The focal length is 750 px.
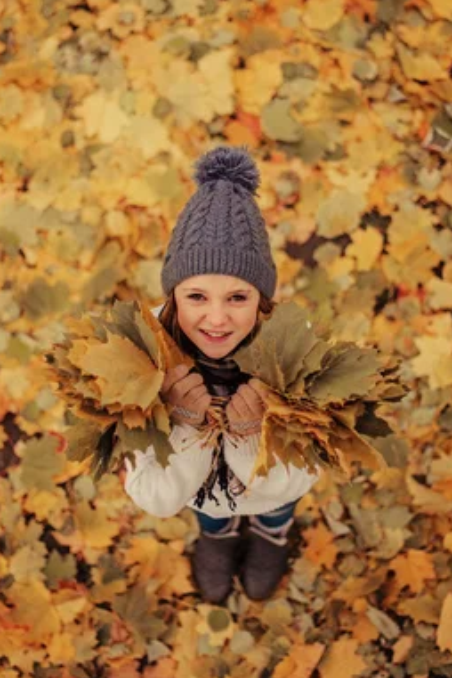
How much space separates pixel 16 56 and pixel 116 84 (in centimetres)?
43

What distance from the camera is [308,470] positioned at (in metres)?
1.63

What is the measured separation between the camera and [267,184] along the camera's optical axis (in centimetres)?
286

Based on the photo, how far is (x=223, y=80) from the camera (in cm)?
290

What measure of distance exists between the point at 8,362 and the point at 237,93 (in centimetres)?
136

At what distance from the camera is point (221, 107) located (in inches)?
113

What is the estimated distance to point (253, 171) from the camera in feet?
5.57

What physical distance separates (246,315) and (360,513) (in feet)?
4.11

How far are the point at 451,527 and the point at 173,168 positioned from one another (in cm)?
165

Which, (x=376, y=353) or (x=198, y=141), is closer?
(x=376, y=353)

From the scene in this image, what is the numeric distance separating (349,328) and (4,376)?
1275 mm

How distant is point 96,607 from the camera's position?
257cm

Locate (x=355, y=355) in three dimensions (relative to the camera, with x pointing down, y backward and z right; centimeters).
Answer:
(3, -156, 27)

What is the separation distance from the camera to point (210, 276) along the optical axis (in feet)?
5.29

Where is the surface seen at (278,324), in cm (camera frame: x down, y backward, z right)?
(-3, -151, 11)

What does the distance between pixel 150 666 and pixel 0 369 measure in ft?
3.77

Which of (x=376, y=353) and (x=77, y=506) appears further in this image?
(x=77, y=506)

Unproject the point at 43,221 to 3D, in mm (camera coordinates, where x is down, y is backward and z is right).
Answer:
(-451, -2843, -700)

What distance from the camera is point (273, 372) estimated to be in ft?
4.95

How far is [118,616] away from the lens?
2569 mm
